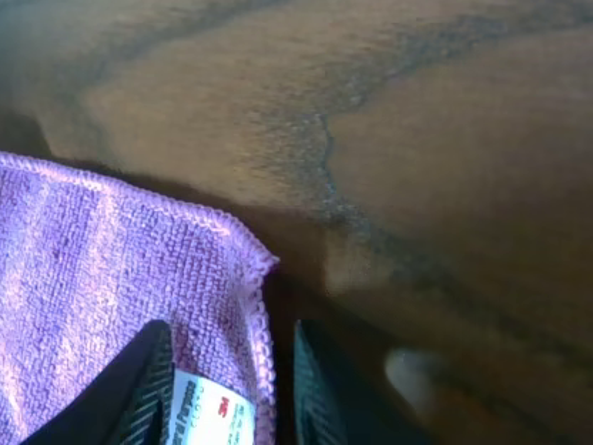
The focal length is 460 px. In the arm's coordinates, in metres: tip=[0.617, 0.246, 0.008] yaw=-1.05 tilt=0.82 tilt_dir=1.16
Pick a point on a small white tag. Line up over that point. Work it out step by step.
Small white tag: pixel (213, 415)
Spot straight below the gripper: (248, 351)
Error right in the picture ≈ -0.011 m
Error up in the picture ≈ -0.015 m
Picture right, in the arm's axes = (cos(yaw), sin(yaw)) = (cos(-1.05), sin(-1.05)) = (0.498, -0.867)
Picture up, in the arm's axes = (-sin(yaw), cos(yaw)) = (0.867, 0.498)
Move = error right × picture right + error up × picture up = -0.011 × (0.498, -0.867) + (-0.015) × (0.867, 0.498) = (-0.018, 0.002) m
Goal = tip + move = (0.617, 0.246) + (-0.018, 0.002) = (0.599, 0.248) m
Length of the move = √((-0.018)² + 0.002²) = 0.018 m
Already lined up (within 0.02 m)? 0.018 < 0.02, so yes
